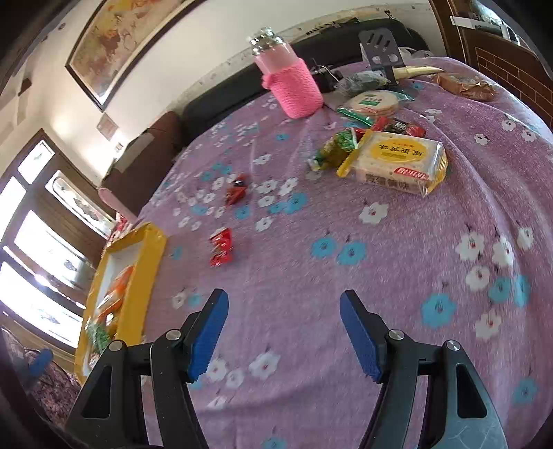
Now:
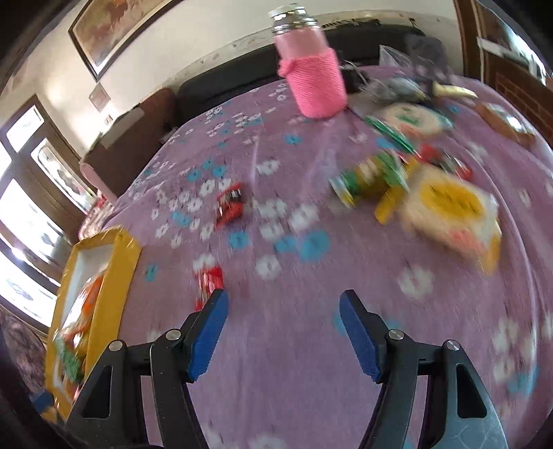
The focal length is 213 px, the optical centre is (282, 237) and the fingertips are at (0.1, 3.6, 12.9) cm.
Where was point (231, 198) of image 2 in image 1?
[235, 185]
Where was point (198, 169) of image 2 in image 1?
[209, 170]
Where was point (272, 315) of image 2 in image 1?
[267, 254]
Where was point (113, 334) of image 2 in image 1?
[143, 307]
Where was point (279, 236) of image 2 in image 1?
[272, 203]
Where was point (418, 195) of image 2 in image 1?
[368, 152]
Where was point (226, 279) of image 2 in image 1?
[234, 240]
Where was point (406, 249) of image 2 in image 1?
[364, 192]
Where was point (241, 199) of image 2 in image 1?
[244, 185]
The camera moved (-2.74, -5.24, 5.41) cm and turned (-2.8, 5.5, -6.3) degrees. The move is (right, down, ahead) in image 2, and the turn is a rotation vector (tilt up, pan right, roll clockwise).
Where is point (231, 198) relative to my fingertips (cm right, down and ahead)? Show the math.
Match in image 1: (235, 185)
Lens distortion: small
Without the rotation = (235, 185) rotated by (2.8, -5.5, 6.3) degrees = (219, 166)
Disparity in y = 166 − 198 = -32 px
Pixels from centre = 166 − 237 = -71 px
Depth = (focal length × move down − pixels from centre × move ahead) / disparity = (213 × (-5.24) − (-71) × 5.41) / (-32) = (-1116.12 − (-384.11)) / (-32) = -732.01 / (-32) = 22.9 cm
Right of the camera ≈ -5.7 cm
Down from the camera ≈ -4.4 cm
From the fingertips = (right, down, depth) − fingertips = (-5.7, -4.4, 22.9) − (0.1, 3.6, 12.9) = (-5.8, -8.0, 10.0) cm
Between the fingers? no
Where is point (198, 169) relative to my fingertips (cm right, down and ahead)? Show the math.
Match in image 1: (209, 170)
Lens distortion: small
Without the rotation = (209, 170) rotated by (2.8, -5.5, 6.3) degrees = (193, 146)
Disparity in y = 146 − 169 = -23 px
Pixels from centre = 146 − 237 = -91 px
Depth = (focal length × move down − pixels from centre × move ahead) / disparity = (213 × (-5.24) − (-91) × 5.41) / (-23) = (-1116.12 − (-492.31)) / (-23) = -623.81 / (-23) = 27.1 cm
Right of the camera ≈ -11.8 cm
Down from the camera ≈ -9.6 cm
From the fingertips = (right, down, depth) − fingertips = (-11.8, -9.6, 27.1) − (0.1, 3.6, 12.9) = (-11.9, -13.2, 14.2) cm
Between the fingers? no
